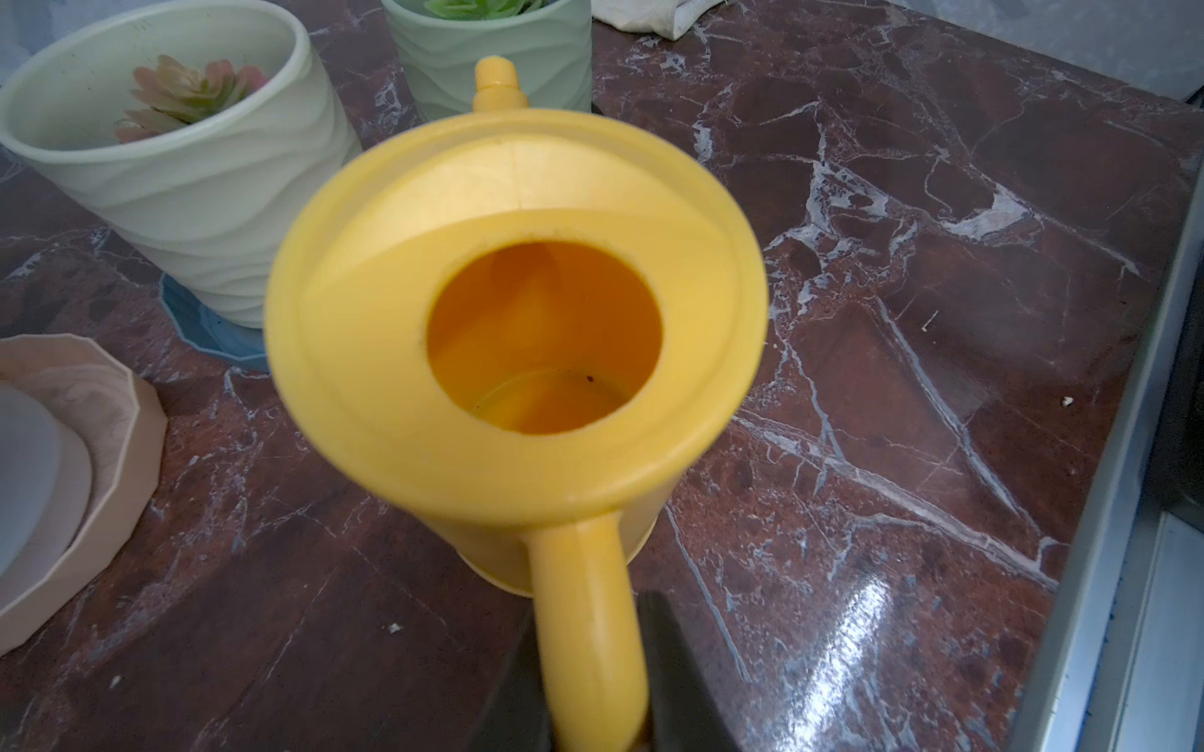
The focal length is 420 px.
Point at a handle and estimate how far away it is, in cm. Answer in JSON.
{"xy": [587, 628], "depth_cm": 5.5}
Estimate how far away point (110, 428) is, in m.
0.190
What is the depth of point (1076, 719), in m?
0.146
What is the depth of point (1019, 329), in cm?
22.2
